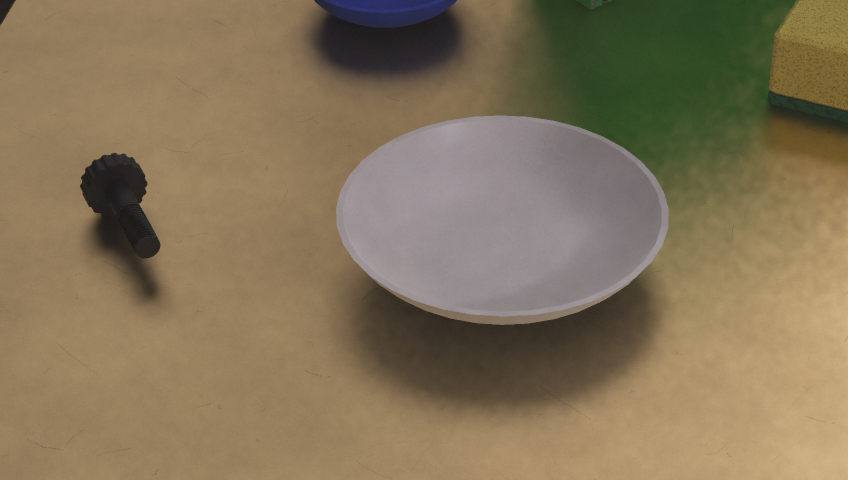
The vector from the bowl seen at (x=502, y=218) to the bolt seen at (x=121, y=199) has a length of 170 millimetres.
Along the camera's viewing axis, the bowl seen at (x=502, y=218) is 893 millimetres out.
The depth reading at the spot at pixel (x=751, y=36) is 1018 millimetres.
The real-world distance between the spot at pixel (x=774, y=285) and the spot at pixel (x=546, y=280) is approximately 98 millimetres.
